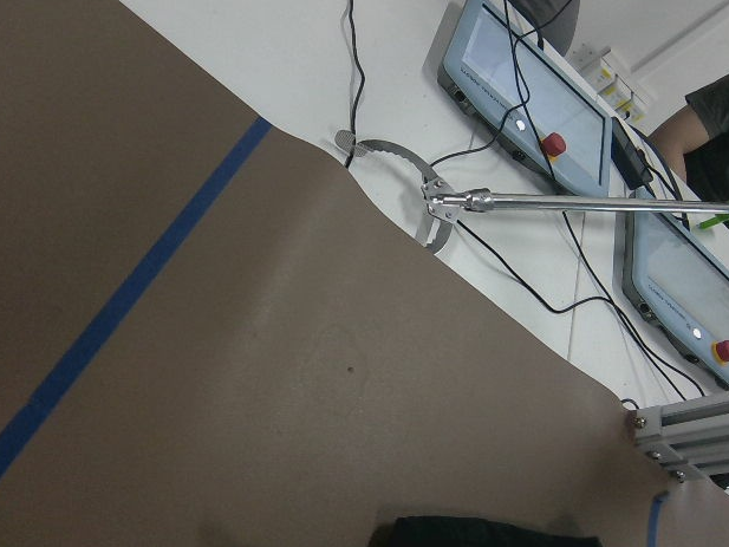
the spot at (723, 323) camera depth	813 mm
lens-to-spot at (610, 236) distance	785 mm
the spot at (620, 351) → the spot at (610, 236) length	184 mm
